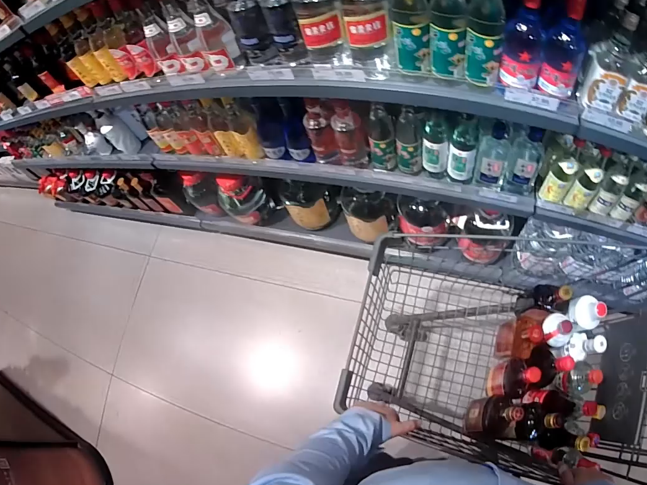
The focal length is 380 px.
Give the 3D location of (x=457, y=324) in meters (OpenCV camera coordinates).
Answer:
(0.334, 0.200, 0.898)

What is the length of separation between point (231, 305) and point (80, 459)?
97.3 centimetres

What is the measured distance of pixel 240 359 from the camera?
1.408m

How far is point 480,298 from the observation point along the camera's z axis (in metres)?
0.884

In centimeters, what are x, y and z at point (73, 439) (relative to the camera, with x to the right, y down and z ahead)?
(-114.5, 85.1, 127.7)

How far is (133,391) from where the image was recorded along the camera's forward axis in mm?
1417

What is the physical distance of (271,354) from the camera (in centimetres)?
139.1

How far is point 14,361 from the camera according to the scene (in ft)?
5.104

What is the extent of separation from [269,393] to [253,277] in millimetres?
457

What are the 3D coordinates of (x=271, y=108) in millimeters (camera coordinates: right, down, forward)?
(-129, -336, 904)

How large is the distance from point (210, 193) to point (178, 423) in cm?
91.3

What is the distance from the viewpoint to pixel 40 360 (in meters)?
1.508

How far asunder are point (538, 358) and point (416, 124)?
1.918 ft

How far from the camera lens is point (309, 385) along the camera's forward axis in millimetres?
1344

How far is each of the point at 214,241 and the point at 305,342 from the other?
1.922 feet

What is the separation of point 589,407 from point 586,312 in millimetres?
213

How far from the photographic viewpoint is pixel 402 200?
3.737 ft

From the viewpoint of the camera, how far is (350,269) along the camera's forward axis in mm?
1441
